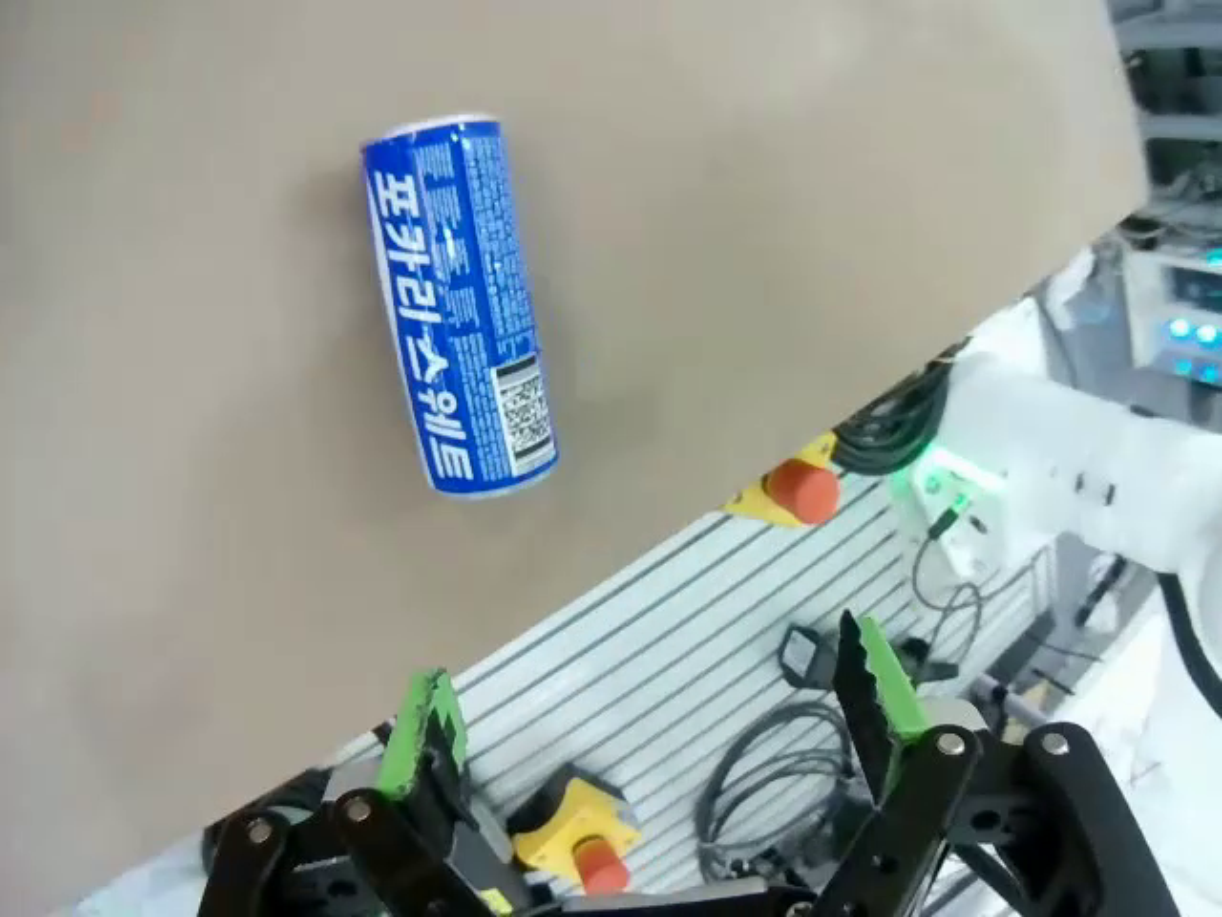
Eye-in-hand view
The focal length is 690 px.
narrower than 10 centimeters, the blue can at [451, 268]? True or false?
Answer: true
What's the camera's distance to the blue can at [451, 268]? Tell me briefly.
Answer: The depth of the blue can at [451, 268] is 21.9 centimeters.
